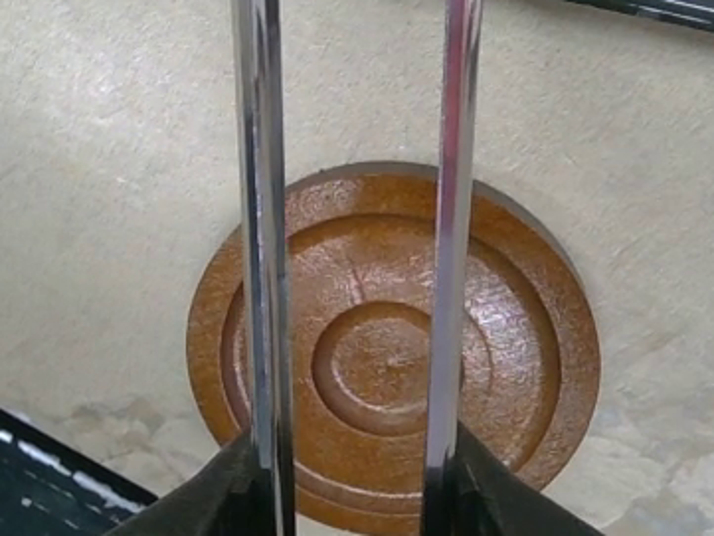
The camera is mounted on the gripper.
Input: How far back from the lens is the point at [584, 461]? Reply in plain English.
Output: 221 millimeters.
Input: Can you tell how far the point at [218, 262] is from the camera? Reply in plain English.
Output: The point at [218, 262] sits about 199 millimeters away.
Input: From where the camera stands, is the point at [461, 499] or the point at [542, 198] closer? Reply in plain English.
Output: The closer one is the point at [461, 499].
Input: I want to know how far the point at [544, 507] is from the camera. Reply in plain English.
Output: Roughly 97 millimeters from the viewpoint.
